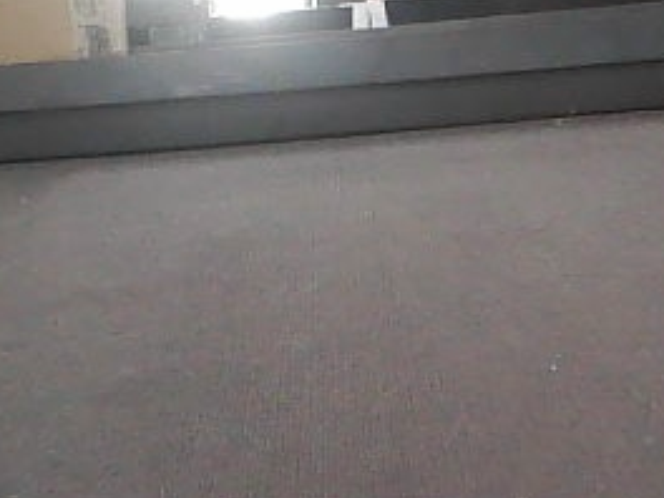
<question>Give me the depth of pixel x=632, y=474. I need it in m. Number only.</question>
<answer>0.452</answer>
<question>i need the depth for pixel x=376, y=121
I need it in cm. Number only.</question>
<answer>97.4</answer>
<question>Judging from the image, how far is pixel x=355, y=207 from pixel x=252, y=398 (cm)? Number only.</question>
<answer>27.2</answer>
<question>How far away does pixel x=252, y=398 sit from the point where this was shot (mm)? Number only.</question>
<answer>545</answer>
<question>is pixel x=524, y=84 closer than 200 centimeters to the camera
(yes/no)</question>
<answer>Yes.</answer>
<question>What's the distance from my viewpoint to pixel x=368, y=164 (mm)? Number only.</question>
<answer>890</answer>
